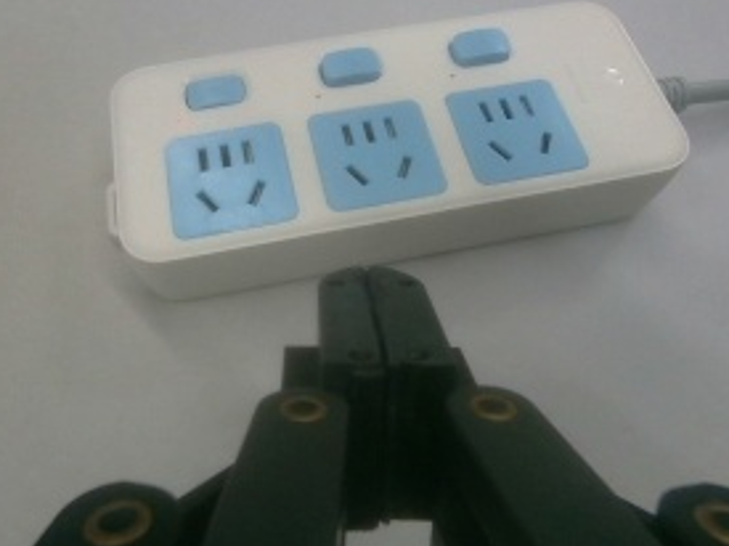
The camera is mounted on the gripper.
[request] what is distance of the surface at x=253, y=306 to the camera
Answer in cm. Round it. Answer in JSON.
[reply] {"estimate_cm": 17}
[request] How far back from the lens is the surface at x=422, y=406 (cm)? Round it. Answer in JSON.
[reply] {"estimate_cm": 8}
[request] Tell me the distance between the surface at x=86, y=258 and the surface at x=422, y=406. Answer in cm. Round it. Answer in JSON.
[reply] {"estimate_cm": 14}
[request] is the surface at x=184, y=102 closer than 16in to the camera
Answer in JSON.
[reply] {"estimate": true}
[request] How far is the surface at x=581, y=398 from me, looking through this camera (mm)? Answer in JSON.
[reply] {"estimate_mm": 170}
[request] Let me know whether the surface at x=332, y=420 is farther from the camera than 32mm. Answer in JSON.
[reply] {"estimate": true}
